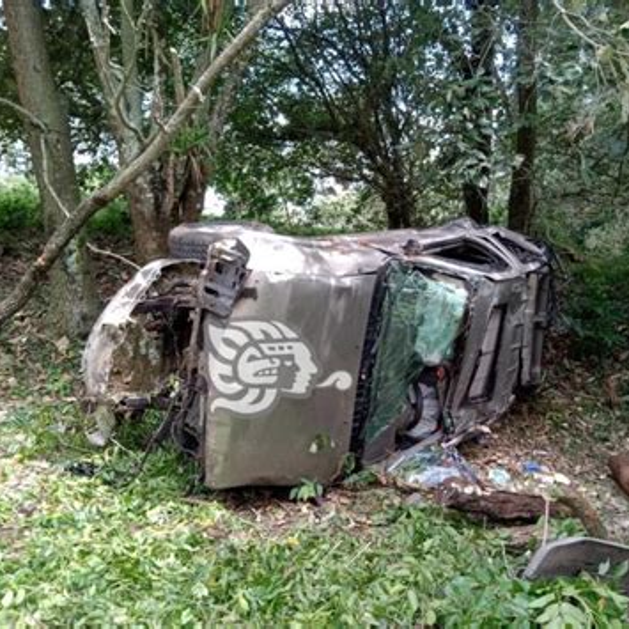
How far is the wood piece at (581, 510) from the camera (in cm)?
339.4
